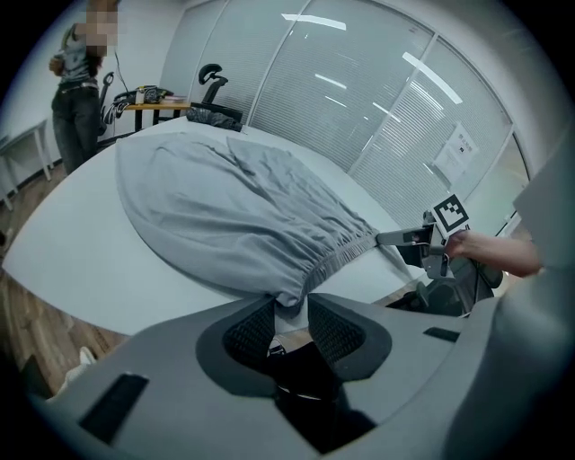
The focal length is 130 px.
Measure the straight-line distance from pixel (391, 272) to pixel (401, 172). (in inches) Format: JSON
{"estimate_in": 44.7}
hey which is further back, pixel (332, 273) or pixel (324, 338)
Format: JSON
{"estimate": "pixel (332, 273)"}
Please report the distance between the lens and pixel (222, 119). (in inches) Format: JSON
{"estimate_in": 17.5}
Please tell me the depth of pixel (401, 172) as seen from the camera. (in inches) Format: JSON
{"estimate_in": 34.7}
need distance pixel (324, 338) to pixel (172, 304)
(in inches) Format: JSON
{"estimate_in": 4.3}
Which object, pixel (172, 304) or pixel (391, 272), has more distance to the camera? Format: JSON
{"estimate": "pixel (391, 272)"}
